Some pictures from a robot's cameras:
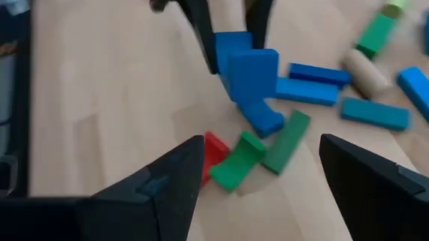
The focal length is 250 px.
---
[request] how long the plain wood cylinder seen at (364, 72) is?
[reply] 6.3 cm
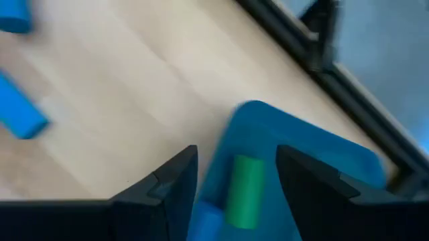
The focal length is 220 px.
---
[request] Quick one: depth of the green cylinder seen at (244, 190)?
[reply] 20.0 cm
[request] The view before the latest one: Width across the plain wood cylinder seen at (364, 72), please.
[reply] 3.1 cm
